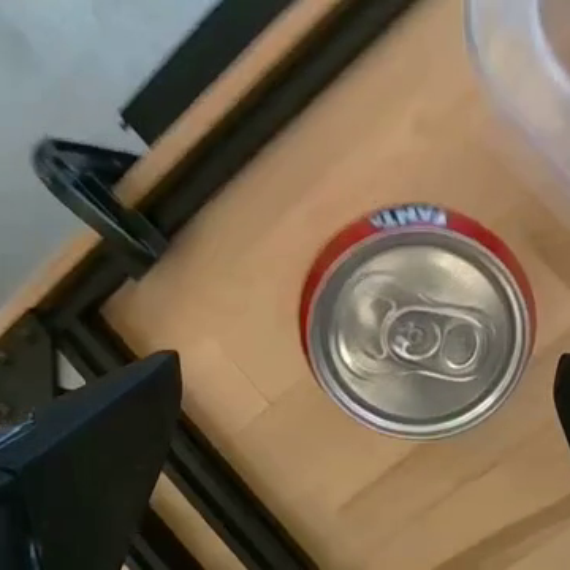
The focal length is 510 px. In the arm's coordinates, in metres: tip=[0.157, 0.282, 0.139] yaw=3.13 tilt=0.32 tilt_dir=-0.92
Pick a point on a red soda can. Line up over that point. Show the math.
Red soda can: pixel (415, 322)
Going straight down, the gripper lands at: (363, 354)
Offset right in the image ~ 0.013 m
Offset up in the image ~ 0.009 m
Image right, in the arm's axes = (cos(yaw), sin(yaw)) = (cos(3.13), sin(3.13)) = (-1.000, 0.012)
Image up, in the arm's axes = (-sin(yaw), cos(yaw)) = (-0.012, -1.000)
Move = offset right * image right + offset up * image up = 0.013 * (-1.000, 0.012) + 0.009 * (-0.012, -1.000) = (-0.013, -0.009) m
Goal = tip + move = (0.157, 0.282) + (-0.013, -0.009) = (0.144, 0.273) m
Length of the move = sqrt((-0.013)**2 + (-0.009)**2) = 0.016 m
Lined up already (within 0.02 m)? 0.016 < 0.02, so yes
